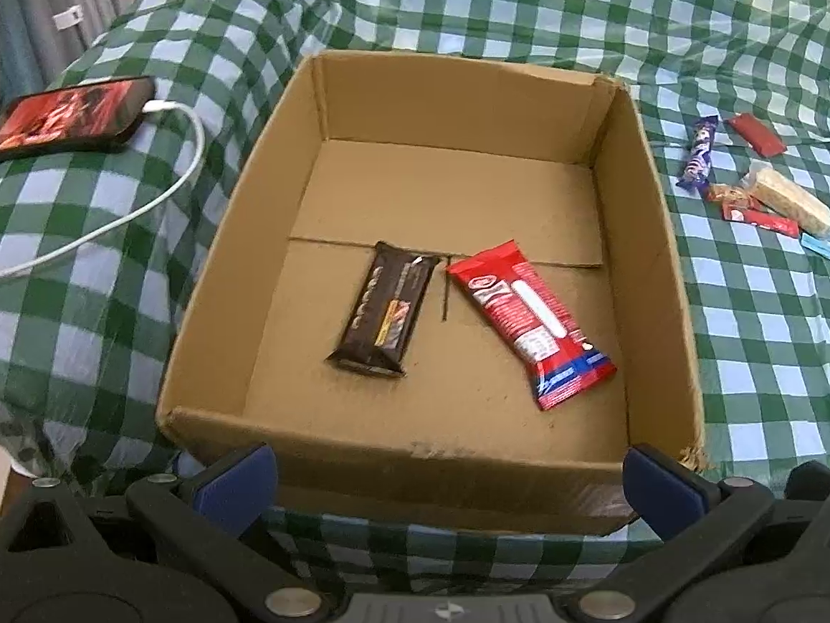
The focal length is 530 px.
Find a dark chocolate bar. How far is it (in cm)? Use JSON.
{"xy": [386, 309], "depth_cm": 36.7}
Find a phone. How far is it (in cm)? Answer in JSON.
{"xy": [67, 119], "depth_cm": 29.4}
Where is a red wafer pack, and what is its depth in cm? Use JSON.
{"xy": [530, 323], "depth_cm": 36.5}
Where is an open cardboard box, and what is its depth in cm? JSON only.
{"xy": [651, 241], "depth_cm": 33.3}
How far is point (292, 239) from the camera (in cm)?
41.4
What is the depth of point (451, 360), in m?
0.365
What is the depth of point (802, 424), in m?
0.361
